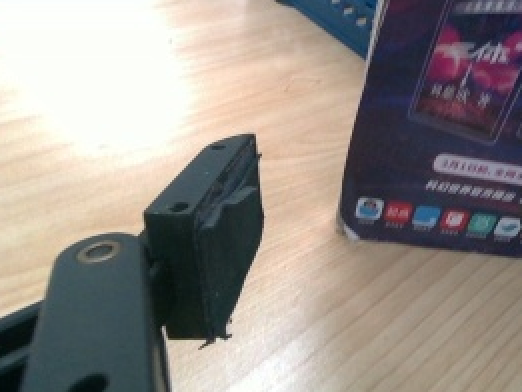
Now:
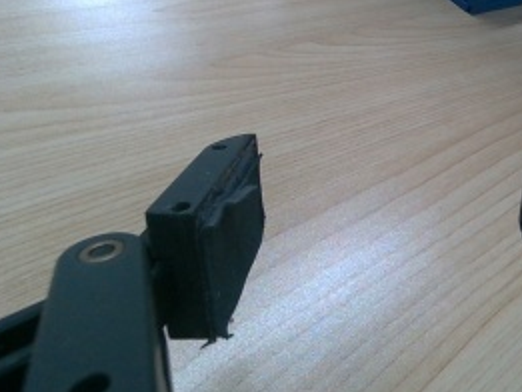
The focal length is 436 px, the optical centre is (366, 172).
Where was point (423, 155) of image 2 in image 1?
[369, 275]
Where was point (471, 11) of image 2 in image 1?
hidden
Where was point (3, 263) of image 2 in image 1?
out of view
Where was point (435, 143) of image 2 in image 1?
[382, 259]
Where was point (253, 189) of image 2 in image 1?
on the gripper
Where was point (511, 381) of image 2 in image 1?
out of view
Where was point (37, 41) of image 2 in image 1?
out of view
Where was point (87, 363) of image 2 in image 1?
on the gripper
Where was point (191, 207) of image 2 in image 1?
on the gripper
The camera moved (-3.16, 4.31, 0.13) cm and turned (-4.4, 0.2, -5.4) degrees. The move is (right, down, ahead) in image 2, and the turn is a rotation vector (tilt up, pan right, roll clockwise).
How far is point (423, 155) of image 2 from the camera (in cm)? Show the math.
Same point in image 1: (369, 275)
Lens distortion: small
Corrected for the turn = (369, 275) rotated by (4.4, -0.2, 5.4) degrees = (359, 240)
Parallax in y = 240 - 155 = 85 px
Pixels from centre = 240 - 172 = 68 px
Depth = (focal length × move down - pixels from centre × move ahead) / parallax = (436 × 4.31 - 68 × 0.13) / 85 = (1879.16 - 8.84) / 85 = 1870.32 / 85 = 22.0 cm
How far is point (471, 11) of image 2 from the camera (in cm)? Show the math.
Same point in image 1: hidden, so can't triangulate
Depth ≈ 32.7 cm
